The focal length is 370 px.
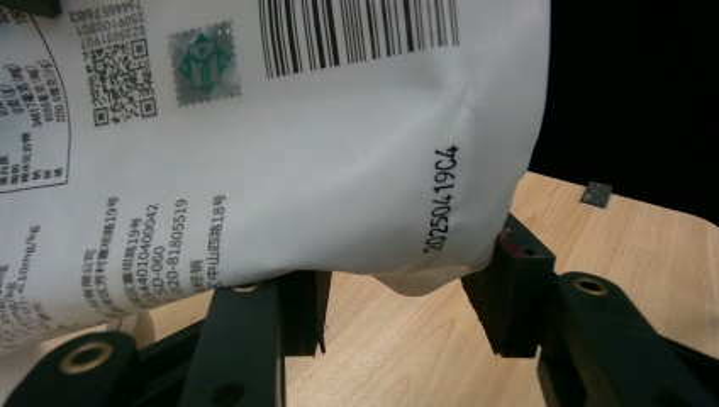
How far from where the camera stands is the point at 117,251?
0.060 metres

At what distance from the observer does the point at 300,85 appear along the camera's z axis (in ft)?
0.201

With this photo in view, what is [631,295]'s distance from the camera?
9.41 inches

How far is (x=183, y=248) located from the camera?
61mm

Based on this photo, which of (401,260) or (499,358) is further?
(499,358)

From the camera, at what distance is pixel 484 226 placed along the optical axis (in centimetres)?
6.8

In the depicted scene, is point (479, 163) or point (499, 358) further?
point (499, 358)

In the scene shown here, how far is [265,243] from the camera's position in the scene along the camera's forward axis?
0.199 ft

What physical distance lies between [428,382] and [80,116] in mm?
188

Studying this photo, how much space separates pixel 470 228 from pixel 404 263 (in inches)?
0.54

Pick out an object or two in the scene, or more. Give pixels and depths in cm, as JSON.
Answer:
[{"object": "white printed plastic pouch", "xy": [280, 144], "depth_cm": 6.1}]

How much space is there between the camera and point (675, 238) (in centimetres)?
28.7

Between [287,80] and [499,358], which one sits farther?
[499,358]

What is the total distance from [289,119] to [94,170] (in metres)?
0.036

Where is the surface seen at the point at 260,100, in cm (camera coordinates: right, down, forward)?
(-1.7, -1.7, 6.2)

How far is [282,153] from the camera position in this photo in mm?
61

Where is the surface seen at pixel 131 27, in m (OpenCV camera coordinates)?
(-0.039, -0.030, 0.063)

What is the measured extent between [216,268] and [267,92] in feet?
0.101
